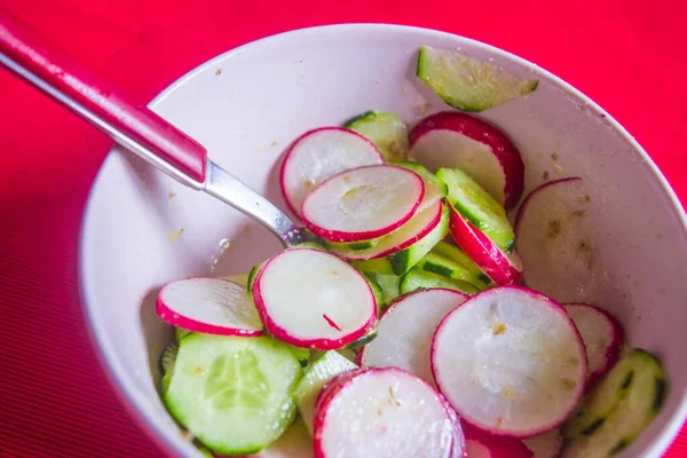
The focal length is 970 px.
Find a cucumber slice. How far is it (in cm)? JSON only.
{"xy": [234, 391], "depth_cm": 23.2}
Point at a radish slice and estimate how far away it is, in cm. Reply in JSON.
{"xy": [510, 362], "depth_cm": 24.9}
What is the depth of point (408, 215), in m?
0.260
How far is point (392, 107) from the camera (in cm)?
29.4
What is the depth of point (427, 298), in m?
0.263
